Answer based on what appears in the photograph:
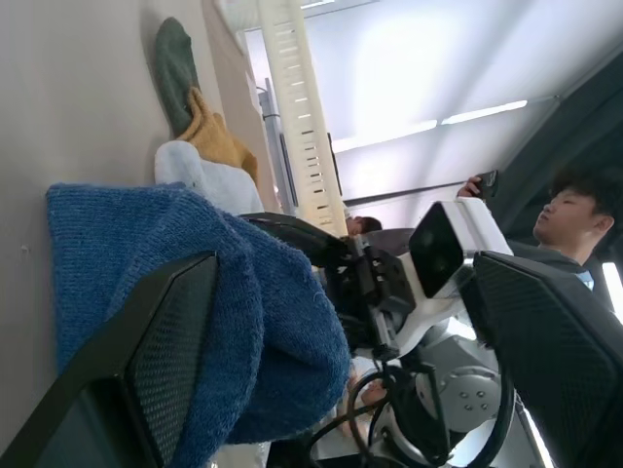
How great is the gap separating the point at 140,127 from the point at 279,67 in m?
0.27

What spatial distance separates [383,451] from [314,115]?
0.33 m

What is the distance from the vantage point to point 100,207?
0.12 m

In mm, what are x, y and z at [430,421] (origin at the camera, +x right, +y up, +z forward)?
(84, -130, 271)

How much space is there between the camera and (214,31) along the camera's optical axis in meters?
0.45

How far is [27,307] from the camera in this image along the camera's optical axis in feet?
0.32

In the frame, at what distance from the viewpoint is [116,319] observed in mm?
66

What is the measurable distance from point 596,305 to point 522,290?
1.6 cm

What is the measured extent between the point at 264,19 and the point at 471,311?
394 mm

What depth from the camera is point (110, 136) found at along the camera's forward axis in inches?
6.45

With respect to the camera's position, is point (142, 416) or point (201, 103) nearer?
point (142, 416)

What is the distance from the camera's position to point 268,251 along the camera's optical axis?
114 millimetres

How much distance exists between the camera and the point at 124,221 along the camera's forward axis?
0.375 ft

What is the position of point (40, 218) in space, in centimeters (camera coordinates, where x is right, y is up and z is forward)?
(-7.9, 0.6, 10.9)

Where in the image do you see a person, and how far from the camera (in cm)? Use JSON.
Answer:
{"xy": [570, 219], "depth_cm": 97.7}

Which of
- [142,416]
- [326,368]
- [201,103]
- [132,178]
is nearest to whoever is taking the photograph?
[142,416]

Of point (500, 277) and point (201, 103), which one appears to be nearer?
point (500, 277)

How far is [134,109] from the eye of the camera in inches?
7.64
